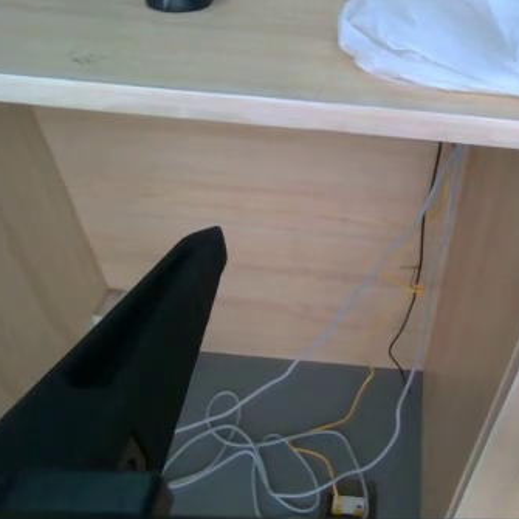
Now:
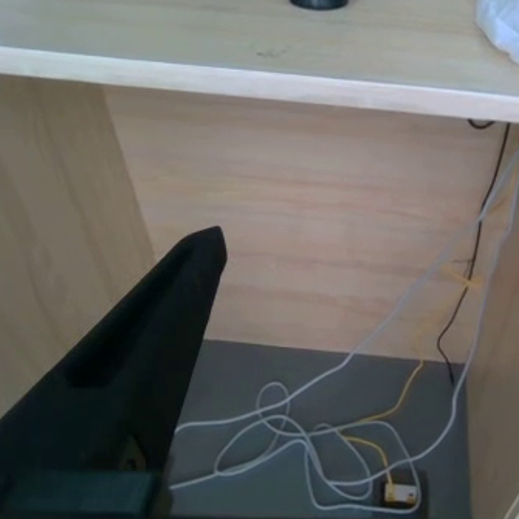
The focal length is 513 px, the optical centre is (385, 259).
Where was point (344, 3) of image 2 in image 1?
[205, 5]
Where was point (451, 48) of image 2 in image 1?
[297, 53]
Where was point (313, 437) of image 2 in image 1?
[262, 448]
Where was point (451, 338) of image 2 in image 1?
[403, 345]
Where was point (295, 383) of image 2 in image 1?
[245, 392]
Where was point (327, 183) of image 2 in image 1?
[264, 189]
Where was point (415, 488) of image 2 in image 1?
[363, 500]
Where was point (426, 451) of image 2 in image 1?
[374, 462]
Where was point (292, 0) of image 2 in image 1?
[147, 2]
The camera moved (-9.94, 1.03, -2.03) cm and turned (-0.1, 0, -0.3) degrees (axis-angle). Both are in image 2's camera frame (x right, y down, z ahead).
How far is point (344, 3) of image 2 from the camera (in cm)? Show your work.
Same point in image 1: (205, 5)
Lens distortion: small
Without the rotation = (205, 5) rotated by (0.1, 0, 0.3) degrees = (206, 3)
Parallax in x = 206 - 344 = -138 px
Pixels from centre = 206 - 385 = -179 px
Depth = (focal length · move right - pixels from centre · move ahead) / parallax = (513 · (-9.94) - (-179) · (-2.03)) / (-138) = (-5099.22 - 363.37) / (-138) = -5462.59 / (-138) = 39.6 cm
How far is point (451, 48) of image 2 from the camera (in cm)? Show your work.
Same point in image 1: (297, 53)
Lens distortion: small
Without the rotation = (297, 53) rotated by (0.1, 0, 0.3) degrees = (298, 52)
Parallax in x = 298 - 451 = -153 px
Pixels from centre = 298 - 385 = -87 px
Depth = (focal length · move right - pixels from centre · move ahead) / parallax = (513 · (-9.94) - (-87) · (-2.03)) / (-153) = (-5099.22 - 176.61) / (-153) = -5275.83 / (-153) = 34.5 cm
